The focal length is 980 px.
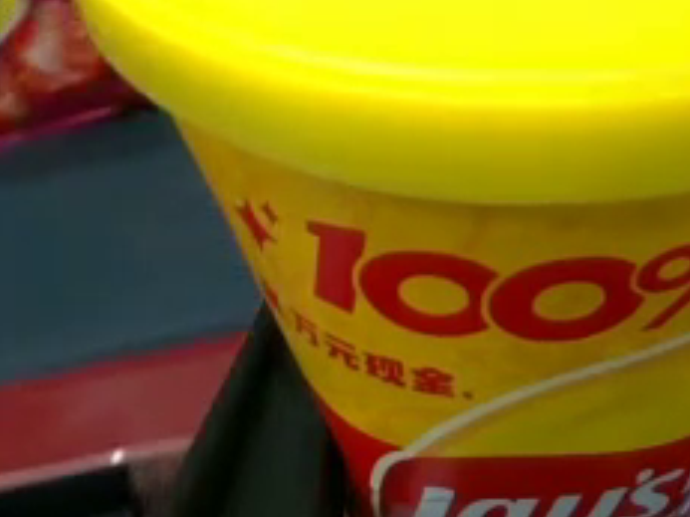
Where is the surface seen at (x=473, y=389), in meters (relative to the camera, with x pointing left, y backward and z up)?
(-0.010, -0.071, -0.010)

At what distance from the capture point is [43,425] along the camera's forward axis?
37.9cm

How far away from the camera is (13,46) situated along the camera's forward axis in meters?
0.500

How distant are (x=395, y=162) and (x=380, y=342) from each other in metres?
0.021

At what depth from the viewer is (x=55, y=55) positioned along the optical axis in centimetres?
49.4

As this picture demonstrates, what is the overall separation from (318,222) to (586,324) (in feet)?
0.062

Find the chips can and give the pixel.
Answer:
(542, 207)

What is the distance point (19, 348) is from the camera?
1.269ft

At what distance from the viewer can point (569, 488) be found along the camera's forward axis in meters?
0.081

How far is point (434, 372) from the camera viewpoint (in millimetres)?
70

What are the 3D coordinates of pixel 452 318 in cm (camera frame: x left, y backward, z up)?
(-0.8, -6.4, -0.4)

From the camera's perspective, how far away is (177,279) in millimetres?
400

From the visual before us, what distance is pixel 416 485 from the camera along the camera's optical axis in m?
0.085
